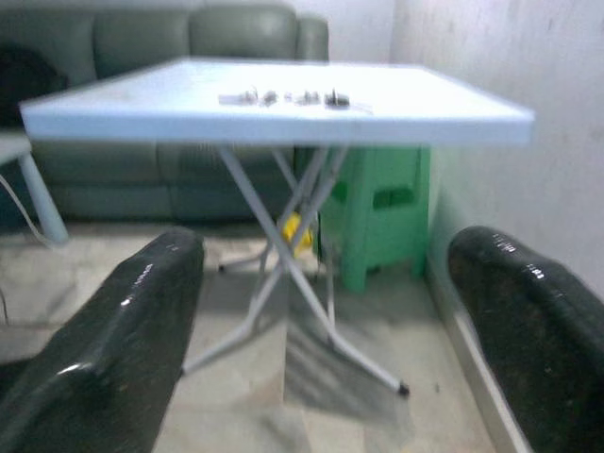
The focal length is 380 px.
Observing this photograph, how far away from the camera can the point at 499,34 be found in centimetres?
91.0

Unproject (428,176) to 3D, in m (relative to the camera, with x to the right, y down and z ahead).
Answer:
(0.410, -0.140, 1.234)

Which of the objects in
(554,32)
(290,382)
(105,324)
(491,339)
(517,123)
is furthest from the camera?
(290,382)

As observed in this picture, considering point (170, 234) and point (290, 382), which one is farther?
point (290, 382)

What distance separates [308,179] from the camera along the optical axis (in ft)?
3.661

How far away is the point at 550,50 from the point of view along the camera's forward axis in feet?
2.414

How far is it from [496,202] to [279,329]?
68.4cm

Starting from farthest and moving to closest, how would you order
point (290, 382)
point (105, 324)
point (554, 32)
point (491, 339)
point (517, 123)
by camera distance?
1. point (290, 382)
2. point (554, 32)
3. point (517, 123)
4. point (491, 339)
5. point (105, 324)

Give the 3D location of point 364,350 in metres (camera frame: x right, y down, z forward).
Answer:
(0.178, 0.365, 1.075)

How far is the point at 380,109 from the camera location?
0.588 meters

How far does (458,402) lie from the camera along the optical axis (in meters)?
0.931

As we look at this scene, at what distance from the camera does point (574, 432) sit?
63 mm

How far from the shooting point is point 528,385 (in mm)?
72

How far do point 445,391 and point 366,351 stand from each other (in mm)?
221

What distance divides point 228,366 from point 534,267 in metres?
1.054

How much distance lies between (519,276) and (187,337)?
72 millimetres

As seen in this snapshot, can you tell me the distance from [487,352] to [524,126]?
21.83 inches

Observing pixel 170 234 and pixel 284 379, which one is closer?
pixel 170 234

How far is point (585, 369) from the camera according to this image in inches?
2.36

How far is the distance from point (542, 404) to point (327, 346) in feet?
3.501

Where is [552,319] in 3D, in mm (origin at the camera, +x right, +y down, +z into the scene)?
(43, 17, 65)

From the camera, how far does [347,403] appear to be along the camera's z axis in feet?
3.053

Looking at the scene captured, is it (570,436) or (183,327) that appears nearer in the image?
(570,436)
